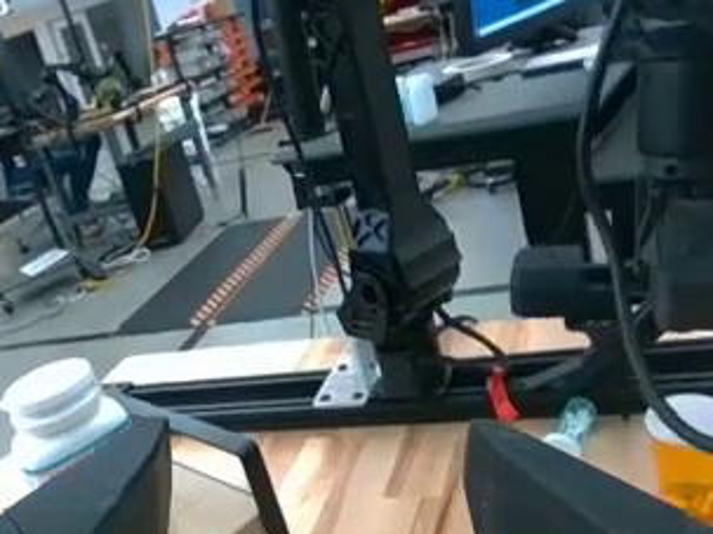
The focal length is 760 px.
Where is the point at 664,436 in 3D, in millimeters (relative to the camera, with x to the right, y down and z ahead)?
(175, 99, 461)

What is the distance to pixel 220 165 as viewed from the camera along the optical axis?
17.169 feet

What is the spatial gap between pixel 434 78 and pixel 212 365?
55.2 centimetres

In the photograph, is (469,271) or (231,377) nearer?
(231,377)

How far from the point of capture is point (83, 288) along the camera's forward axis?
13.019 ft

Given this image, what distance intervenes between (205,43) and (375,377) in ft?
15.371

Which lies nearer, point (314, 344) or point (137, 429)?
point (137, 429)

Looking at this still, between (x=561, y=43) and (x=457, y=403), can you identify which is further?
(x=561, y=43)

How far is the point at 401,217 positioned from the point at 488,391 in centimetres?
15.8

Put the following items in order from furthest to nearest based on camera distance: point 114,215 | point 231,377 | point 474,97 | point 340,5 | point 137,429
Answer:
point 114,215 → point 474,97 → point 231,377 → point 340,5 → point 137,429

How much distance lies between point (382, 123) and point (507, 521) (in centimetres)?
48.2

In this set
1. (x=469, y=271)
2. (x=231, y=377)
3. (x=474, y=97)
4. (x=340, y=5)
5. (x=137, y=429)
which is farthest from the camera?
(x=469, y=271)

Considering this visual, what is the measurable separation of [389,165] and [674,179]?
233 mm

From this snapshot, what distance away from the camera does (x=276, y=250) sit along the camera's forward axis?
3708 mm

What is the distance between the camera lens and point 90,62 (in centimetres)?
445.2

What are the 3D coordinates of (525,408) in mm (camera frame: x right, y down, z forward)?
(128, 110, 604)

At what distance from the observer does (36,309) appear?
12.675ft

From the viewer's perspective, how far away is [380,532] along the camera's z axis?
521 millimetres

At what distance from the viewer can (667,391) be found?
576mm

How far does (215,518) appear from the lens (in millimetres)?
335

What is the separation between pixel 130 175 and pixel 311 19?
12.994ft

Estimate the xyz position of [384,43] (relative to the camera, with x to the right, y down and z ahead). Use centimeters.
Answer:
(1.7, -15.5, 54.8)

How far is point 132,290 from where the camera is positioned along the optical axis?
371.3 cm
